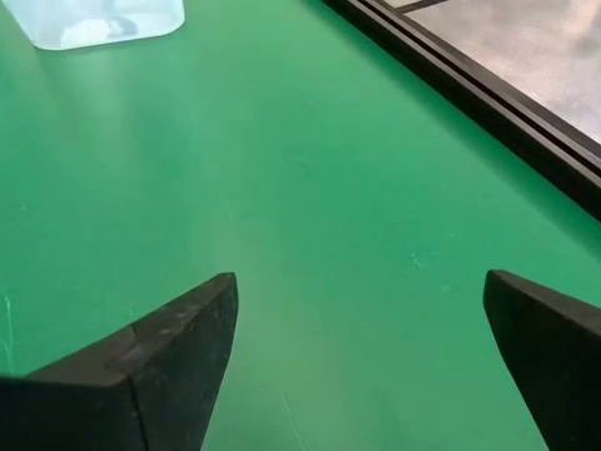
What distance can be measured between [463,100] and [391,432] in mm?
224

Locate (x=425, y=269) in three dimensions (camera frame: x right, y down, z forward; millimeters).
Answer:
(66, 23, 214)

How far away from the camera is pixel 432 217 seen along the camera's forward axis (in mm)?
234

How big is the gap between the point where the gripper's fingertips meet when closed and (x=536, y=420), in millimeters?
49

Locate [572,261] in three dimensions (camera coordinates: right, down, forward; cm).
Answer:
(14.8, 1.9, 21.4)

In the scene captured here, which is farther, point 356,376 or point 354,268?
point 354,268

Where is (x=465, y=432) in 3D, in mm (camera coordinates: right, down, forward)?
(69, 87, 167)

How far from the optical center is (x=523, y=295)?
0.282 feet

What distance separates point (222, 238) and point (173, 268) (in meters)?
0.030

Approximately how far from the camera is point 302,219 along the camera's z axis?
234 millimetres

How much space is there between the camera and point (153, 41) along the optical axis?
0.345 m

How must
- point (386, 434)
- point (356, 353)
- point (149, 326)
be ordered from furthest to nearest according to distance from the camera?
1. point (356, 353)
2. point (386, 434)
3. point (149, 326)

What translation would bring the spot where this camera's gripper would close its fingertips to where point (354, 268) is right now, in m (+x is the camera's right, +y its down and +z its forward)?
(0.014, 0.005, 0.106)

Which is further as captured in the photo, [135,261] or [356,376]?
[135,261]

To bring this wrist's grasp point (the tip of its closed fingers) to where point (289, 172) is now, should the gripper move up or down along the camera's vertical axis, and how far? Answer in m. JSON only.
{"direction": "up", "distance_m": 0.051}

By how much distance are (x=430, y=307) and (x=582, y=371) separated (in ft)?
0.437

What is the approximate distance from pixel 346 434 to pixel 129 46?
0.333 m

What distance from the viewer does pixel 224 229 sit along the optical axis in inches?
9.09

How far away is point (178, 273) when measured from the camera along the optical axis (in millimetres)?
215

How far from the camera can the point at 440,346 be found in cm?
18.9

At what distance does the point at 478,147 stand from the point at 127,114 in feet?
0.800

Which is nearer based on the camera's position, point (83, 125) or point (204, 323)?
point (204, 323)

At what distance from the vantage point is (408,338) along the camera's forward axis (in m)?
0.192

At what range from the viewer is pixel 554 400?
0.078 metres

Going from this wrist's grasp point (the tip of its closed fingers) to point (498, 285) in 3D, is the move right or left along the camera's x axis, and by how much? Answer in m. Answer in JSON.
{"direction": "right", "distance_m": 0.033}

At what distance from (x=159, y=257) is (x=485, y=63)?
1.873m

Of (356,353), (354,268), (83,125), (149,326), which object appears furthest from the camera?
(83,125)
